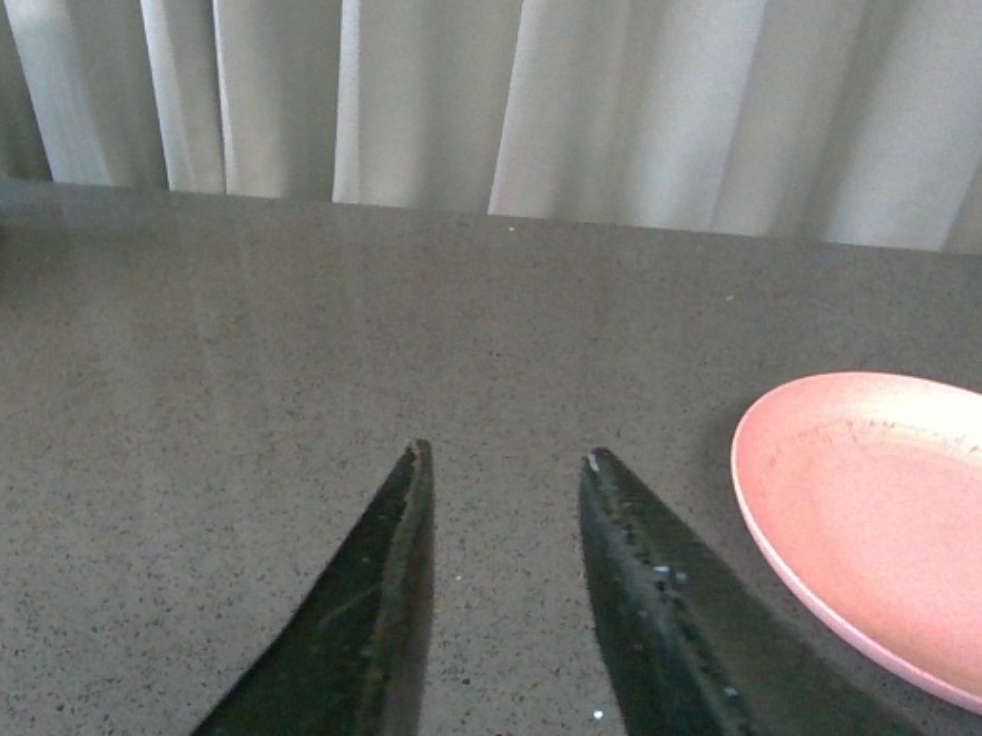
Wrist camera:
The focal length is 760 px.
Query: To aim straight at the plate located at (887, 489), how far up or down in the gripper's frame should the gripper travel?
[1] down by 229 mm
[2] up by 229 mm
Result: [1] down by 229 mm
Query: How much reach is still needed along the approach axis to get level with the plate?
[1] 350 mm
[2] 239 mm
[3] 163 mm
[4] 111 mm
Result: [2] 239 mm
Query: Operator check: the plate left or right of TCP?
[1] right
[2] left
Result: [1] right
